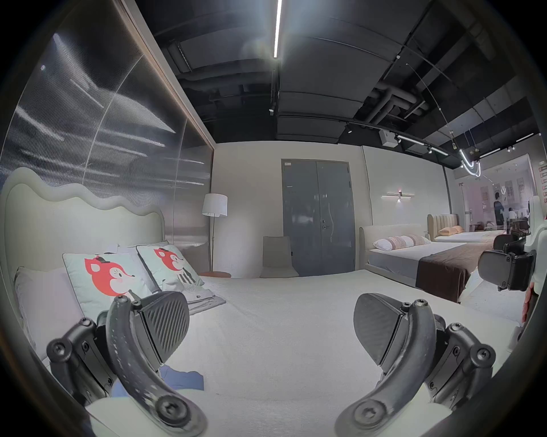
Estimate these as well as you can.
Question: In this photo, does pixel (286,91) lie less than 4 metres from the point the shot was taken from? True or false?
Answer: true

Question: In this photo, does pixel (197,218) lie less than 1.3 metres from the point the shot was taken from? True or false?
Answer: false

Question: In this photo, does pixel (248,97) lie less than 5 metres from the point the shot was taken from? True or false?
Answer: true

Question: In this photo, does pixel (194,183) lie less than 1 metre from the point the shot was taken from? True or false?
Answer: false

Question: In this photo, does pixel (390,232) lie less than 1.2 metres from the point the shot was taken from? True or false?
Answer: false

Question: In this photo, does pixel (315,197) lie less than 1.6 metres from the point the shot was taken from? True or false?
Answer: false

